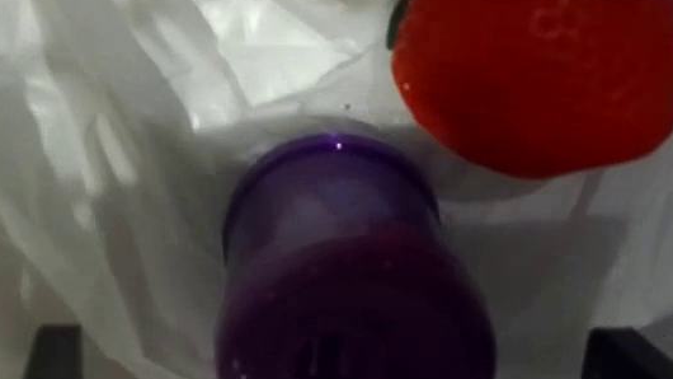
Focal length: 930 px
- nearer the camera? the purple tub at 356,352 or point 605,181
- Going with the purple tub at 356,352.
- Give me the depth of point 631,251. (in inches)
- Somewhere near 8.1 inches.
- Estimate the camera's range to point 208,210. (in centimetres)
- It's about 19.6 centimetres away.
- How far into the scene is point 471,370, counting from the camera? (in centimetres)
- It's about 15.4 centimetres away.
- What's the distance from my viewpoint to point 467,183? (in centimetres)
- 19.8 centimetres or so.
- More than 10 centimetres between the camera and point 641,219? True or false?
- True.
